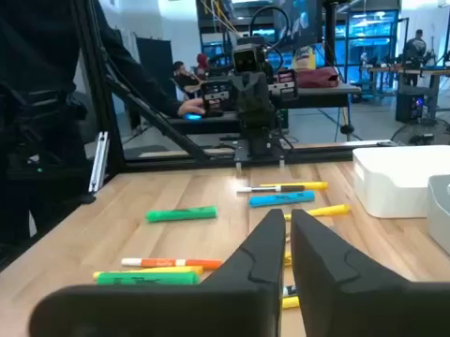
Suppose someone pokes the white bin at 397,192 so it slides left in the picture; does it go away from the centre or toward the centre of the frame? toward the centre
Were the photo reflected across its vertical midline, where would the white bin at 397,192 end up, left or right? left
